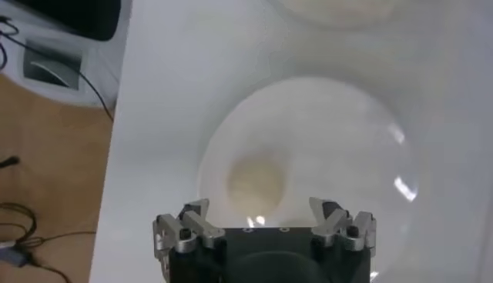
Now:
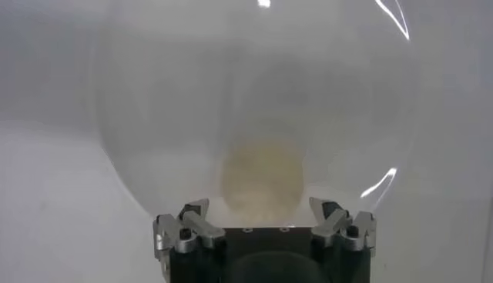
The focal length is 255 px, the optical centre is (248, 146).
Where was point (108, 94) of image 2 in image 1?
[203, 189]
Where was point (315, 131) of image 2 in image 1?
hidden
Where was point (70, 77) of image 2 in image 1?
[181, 176]
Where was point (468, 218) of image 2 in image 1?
out of view
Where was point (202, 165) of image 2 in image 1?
hidden
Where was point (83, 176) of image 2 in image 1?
hidden
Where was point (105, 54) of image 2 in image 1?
[204, 164]
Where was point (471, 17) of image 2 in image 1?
[459, 141]
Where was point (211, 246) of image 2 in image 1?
on the gripper
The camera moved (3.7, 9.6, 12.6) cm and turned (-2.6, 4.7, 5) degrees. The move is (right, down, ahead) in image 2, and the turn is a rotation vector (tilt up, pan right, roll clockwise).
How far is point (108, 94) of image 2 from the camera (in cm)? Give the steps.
Same point in image 1: (203, 189)
Lens distortion: small
With the camera's turn undone = (203, 189) rotated by (2.6, -4.7, -5) degrees = (185, 183)
Shift in y = 183 - 94 = 89 px
Pixels from centre = 183 - 146 = 37 px
Depth = (focal length × move down - pixels from centre × move ahead) / shift = (255 × 9.6 - 37 × 12.6) / 89 = (2448 - 466.2) / 89 = 1981.8 / 89 = 22.3 cm
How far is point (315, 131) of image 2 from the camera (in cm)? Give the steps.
Same point in image 1: hidden, so can't triangulate
Depth ≈ 26.3 cm
